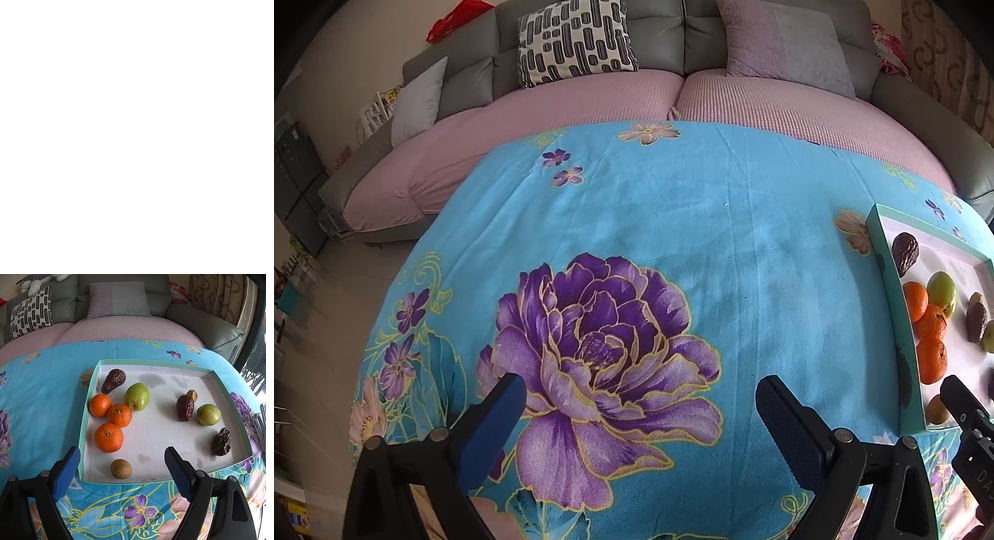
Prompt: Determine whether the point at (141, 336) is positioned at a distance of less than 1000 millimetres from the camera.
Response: Yes

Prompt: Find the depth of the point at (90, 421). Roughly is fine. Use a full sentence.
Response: The point at (90, 421) is at a depth of 190 millimetres.

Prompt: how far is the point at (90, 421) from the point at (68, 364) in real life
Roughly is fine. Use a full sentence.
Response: The point at (68, 364) and the point at (90, 421) sit about 205 millimetres from each other.

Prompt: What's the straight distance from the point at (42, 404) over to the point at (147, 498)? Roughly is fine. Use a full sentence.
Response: In the real scene, the point at (42, 404) and the point at (147, 498) are separated by 248 millimetres, point to point.

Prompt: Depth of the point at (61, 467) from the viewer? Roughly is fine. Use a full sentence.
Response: From where the picture was taken, the point at (61, 467) is about 70 millimetres away.

